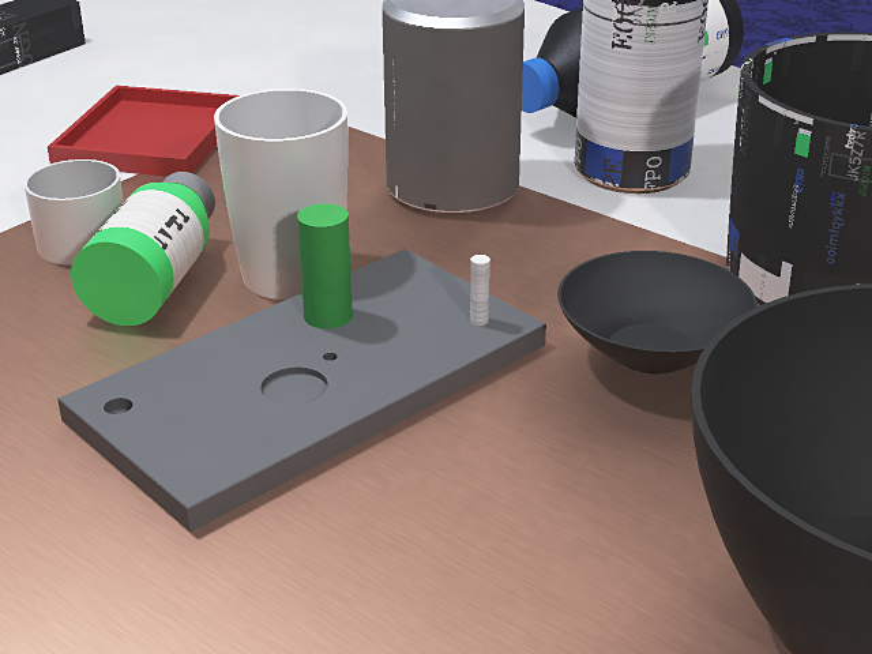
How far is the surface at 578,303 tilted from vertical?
41 degrees.

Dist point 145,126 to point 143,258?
0.24 m.

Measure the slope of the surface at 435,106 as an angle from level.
90 degrees.

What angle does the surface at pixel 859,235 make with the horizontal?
87 degrees.

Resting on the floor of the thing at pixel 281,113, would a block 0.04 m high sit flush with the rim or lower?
Yes.

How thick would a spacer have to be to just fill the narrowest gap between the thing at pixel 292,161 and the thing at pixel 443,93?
0.06 m.

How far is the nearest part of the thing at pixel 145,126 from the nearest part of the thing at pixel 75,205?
0.06 m.

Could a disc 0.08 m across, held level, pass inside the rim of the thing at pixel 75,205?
No.

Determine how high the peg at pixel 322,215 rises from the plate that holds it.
0.05 m.

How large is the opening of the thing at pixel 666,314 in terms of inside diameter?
0.08 m.

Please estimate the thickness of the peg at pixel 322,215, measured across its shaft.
0.02 m.

